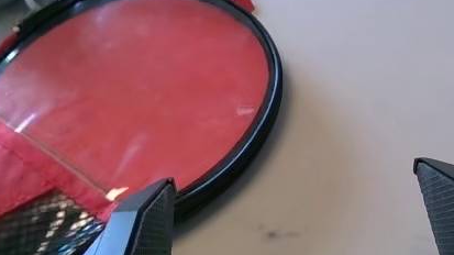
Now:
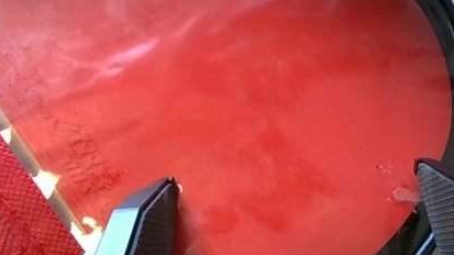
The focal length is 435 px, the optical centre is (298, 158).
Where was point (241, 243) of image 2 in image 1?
[184, 155]
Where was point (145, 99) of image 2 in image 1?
[115, 100]
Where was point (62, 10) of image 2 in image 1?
[57, 68]
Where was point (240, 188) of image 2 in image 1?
[177, 130]
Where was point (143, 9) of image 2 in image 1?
[102, 57]
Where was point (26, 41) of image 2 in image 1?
[42, 88]
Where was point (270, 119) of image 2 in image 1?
[186, 93]
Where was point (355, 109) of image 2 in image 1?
[230, 77]
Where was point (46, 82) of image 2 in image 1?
[59, 105]
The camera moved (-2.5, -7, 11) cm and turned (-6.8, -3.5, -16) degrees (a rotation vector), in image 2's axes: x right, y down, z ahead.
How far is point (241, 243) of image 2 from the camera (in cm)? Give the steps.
Match in image 1: (184, 155)
Lens distortion: small
Corrected for the turn = (184, 155) rotated by (6.8, 3.5, 16) degrees = (223, 76)
Shift in y = 76 - 243 = -167 px
Pixels from centre = 76 - 158 = -82 px
Depth = (focal length * move down - pixels from centre * move ahead) / shift = (435 * (-7) - (-82) * 11) / (-167) = (-3045 - (-902)) / (-167) = -2143 / (-167) = 12.8 cm
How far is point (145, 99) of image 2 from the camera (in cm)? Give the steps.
Match in image 1: (115, 100)
Lens distortion: small
Corrected for the turn = (115, 100) rotated by (6.8, 3.5, 16) degrees = (171, 3)
Shift in y = 3 - 99 = -96 px
Pixels from centre = 3 - 158 = -155 px
Depth = (focal length * move down - pixels from centre * move ahead) / shift = (435 * (-7) - (-155) * 11) / (-96) = (-3045 - (-1705)) / (-96) = -1340 / (-96) = 14.0 cm
